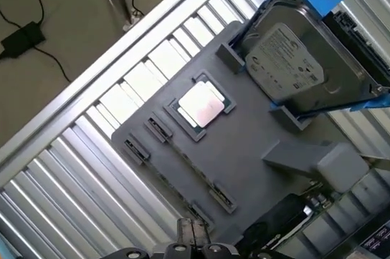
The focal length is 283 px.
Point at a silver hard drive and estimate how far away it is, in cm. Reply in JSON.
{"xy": [305, 50], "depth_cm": 21.2}
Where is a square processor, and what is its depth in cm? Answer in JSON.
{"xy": [204, 104], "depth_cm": 31.9}
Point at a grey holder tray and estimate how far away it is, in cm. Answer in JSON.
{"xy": [241, 151], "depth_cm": 33.4}
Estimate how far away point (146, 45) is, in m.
0.34
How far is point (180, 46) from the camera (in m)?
0.34
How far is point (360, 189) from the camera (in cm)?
34.6
